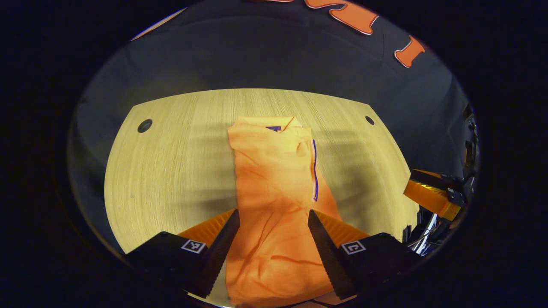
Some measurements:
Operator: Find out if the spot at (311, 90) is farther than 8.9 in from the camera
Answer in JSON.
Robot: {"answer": true}
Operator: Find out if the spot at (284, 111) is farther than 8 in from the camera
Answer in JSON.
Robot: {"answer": true}
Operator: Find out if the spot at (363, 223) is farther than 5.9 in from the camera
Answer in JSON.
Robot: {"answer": true}
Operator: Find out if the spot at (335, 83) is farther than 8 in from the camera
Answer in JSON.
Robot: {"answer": true}
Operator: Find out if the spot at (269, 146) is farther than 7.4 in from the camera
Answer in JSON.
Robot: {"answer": true}
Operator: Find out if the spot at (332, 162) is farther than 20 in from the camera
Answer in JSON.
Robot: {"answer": false}
